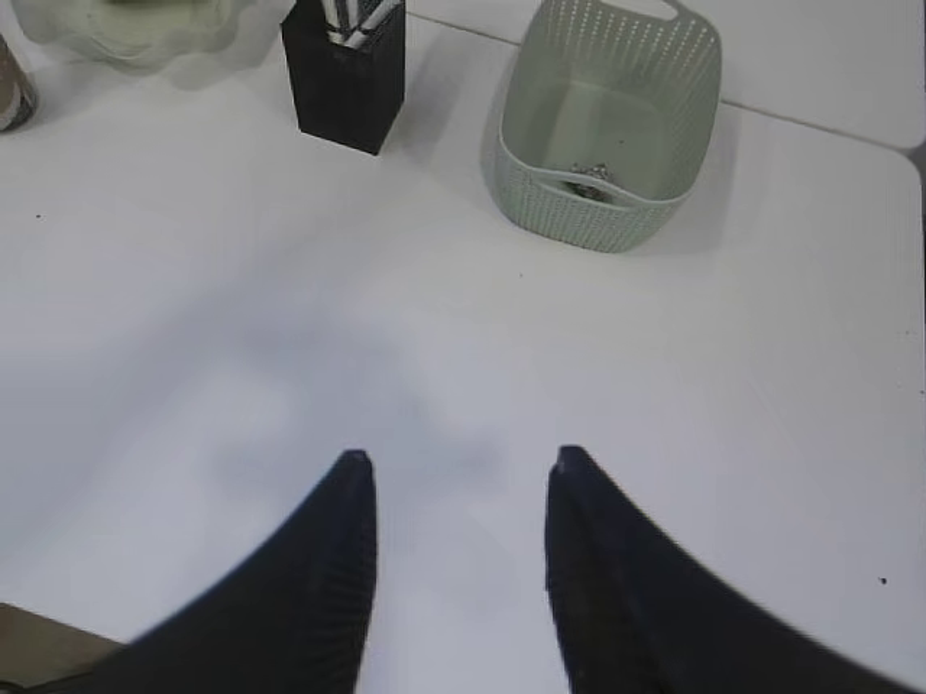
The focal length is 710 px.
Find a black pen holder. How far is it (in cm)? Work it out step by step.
Pixel: (349, 90)
Endpoints: (290, 77), (404, 77)
Span in pixels = 404 - 290 = 114 px
Physical span ≈ 9.6 cm
Depth = focal length · physical span / span in pixels = 710 · 9.6 / 114 = 59.8 cm
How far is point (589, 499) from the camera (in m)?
0.097
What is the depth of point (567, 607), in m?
0.107
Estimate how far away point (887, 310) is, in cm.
56.7
